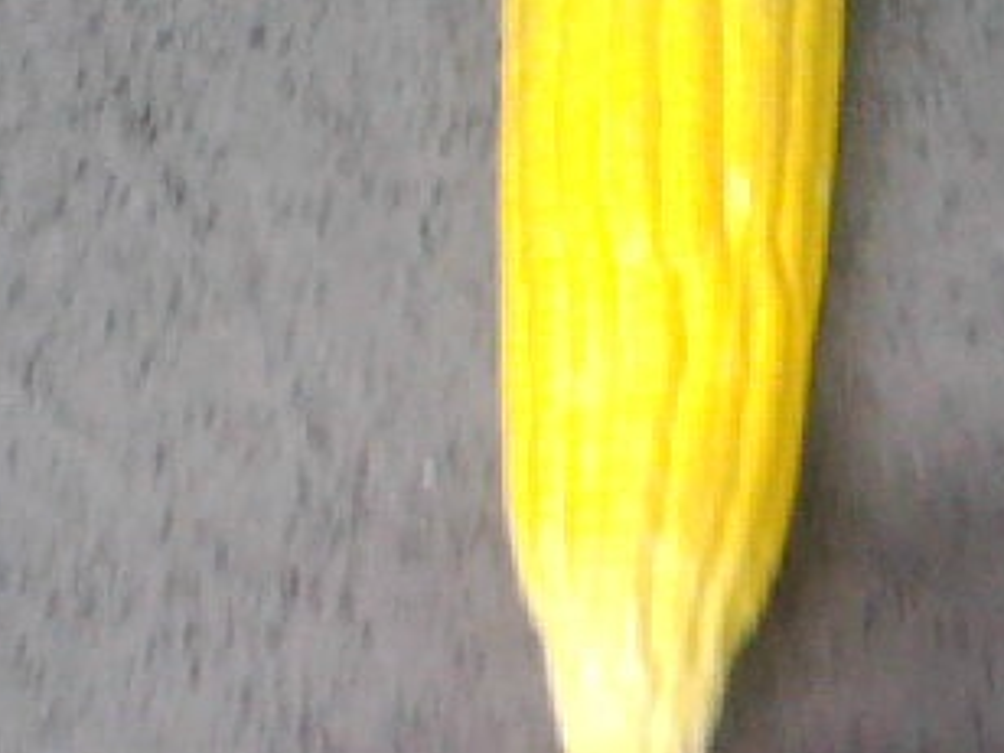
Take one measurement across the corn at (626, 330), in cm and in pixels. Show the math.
Physical span ≈ 4.3 cm
Edge pixels: (502, 325), (811, 339)
Apparent span = sqrt((811 - 502)^2 + (339 - 325)^2) = 309 px
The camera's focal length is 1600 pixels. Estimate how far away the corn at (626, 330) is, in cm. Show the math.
Distance = focal length * physical span / apparent span = 1600 * 4.3 / 309 = 22.3 cm
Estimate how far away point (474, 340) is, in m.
0.256
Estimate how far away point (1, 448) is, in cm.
25.3
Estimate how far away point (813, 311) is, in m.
0.226
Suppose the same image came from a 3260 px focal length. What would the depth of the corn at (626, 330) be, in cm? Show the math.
Distance = focal length * physical span / apparent span = 3260 * 4.3 / 309 = 45.4 cm
